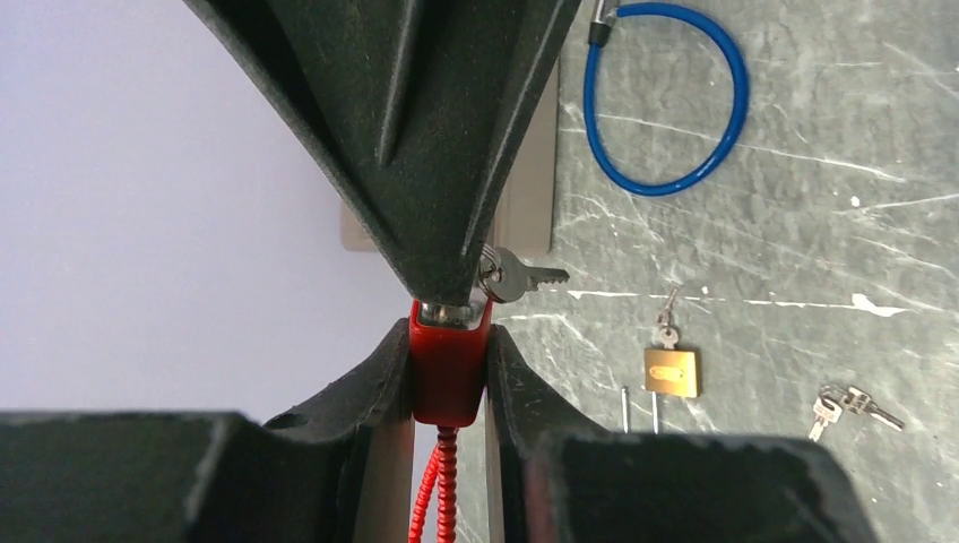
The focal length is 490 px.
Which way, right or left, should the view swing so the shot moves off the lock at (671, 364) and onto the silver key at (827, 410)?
right
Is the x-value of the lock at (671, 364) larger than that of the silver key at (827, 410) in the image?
no
